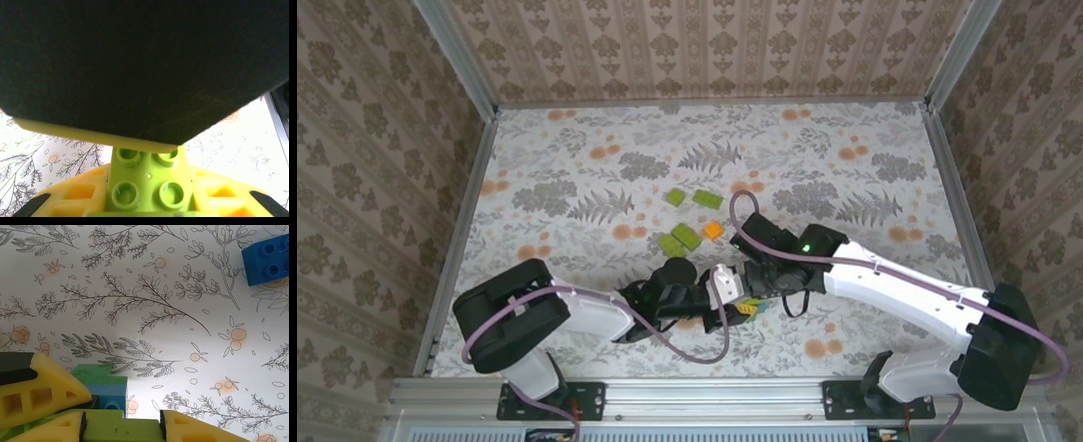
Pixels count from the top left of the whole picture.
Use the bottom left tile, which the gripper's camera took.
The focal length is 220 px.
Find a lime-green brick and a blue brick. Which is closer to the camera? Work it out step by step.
Lime-green brick: pixel (123, 438), depth ≈ 7.7 cm
Blue brick: pixel (271, 257), depth ≈ 16.6 cm
Depths: 7.7 < 16.6
Answer: lime-green brick
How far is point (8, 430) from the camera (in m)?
0.098
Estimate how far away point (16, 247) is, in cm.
19.9
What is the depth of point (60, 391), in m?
0.106
